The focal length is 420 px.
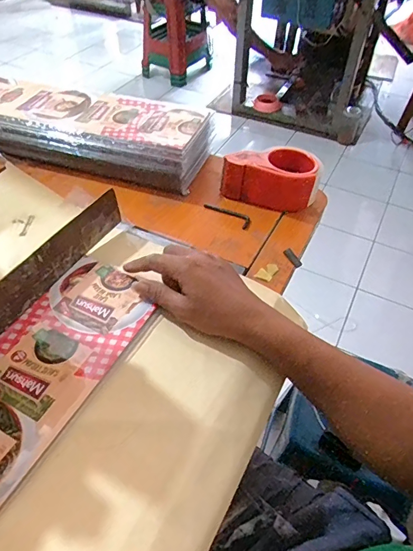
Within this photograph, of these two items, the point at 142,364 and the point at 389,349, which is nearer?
the point at 142,364

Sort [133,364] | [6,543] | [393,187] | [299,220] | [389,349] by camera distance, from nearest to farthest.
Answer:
[6,543] < [133,364] < [299,220] < [389,349] < [393,187]

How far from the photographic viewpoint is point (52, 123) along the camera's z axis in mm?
672

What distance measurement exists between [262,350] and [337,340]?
1208 mm

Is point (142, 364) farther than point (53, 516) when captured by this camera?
Yes

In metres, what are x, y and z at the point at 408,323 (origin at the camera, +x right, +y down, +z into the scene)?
(0.747, 0.179, 1.553)

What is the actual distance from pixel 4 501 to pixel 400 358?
1411mm

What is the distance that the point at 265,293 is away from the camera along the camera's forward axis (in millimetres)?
524

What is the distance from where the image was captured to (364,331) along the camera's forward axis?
61.06 inches

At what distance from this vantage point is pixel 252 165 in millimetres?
608

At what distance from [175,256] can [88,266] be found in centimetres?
12.9

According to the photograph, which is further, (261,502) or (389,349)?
(389,349)

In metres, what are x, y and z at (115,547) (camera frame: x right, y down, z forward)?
(-0.073, 0.217, 0.336)

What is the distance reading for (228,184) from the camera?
64.2cm

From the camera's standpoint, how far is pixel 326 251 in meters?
1.851

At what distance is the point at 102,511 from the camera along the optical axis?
0.350m

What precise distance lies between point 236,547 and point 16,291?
37.2 cm

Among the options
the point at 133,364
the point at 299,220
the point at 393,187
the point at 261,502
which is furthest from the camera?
the point at 393,187

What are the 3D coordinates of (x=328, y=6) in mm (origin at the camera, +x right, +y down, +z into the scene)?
(673, -1488, 2324)

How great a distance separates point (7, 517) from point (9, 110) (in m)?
0.609

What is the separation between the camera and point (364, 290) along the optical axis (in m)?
1.652

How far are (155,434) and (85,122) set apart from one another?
0.501m

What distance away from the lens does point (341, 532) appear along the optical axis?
45.7cm
